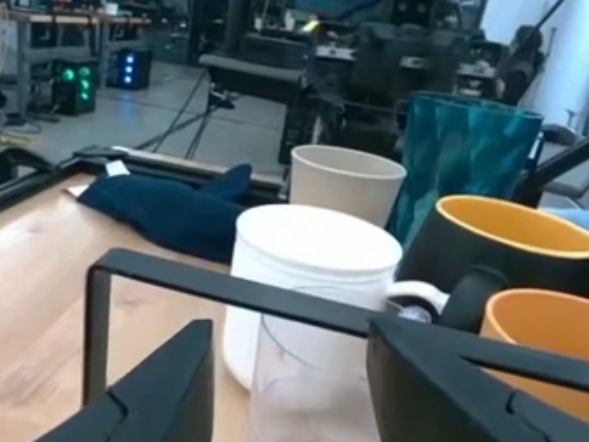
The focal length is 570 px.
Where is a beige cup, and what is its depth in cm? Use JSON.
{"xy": [348, 180], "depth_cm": 37.4}
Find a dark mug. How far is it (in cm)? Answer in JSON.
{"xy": [491, 245], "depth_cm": 27.9}
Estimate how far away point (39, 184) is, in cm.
70.2
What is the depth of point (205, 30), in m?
5.243
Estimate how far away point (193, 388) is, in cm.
7.9
